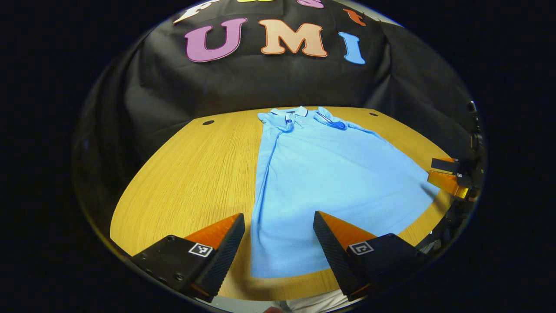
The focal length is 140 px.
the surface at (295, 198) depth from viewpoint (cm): 19.2
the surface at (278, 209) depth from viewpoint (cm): 17.8
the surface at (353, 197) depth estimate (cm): 18.1
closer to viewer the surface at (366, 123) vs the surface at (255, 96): surface at (366, 123)
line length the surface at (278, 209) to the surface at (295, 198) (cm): 3.1
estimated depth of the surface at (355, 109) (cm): 64.3
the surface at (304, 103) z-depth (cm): 66.4
